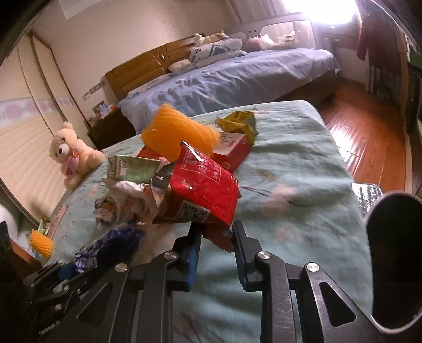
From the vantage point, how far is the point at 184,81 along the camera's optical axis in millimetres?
597

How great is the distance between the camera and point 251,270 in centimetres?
6.6

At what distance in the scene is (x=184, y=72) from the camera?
1790mm

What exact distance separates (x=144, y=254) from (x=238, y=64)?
0.790 metres

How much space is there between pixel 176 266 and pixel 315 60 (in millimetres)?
1380

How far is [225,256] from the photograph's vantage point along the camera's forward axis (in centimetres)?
13.4

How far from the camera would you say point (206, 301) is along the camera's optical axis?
0.106 meters

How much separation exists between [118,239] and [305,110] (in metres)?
0.347

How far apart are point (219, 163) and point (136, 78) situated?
2480 millimetres

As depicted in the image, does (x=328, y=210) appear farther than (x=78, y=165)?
No

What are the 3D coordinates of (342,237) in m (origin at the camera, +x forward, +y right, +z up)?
(0.101, 0.116, -0.057)

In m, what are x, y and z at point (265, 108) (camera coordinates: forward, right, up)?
(0.318, 0.116, 0.137)

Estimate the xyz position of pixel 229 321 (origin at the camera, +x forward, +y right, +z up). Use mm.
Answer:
(87, 13, -117)

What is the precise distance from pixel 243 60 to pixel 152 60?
1983 millimetres

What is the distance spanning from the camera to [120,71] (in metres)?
1.800

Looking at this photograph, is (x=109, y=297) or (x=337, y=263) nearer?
(x=109, y=297)

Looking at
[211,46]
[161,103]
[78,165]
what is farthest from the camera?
[211,46]

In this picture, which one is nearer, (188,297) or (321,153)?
(188,297)

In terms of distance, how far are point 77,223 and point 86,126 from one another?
2.327 m

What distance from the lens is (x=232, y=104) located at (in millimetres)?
610

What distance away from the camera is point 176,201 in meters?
0.082

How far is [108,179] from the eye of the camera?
0.190 metres

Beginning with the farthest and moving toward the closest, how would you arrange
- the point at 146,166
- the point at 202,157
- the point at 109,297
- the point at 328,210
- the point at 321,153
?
the point at 146,166 > the point at 321,153 > the point at 328,210 > the point at 202,157 > the point at 109,297
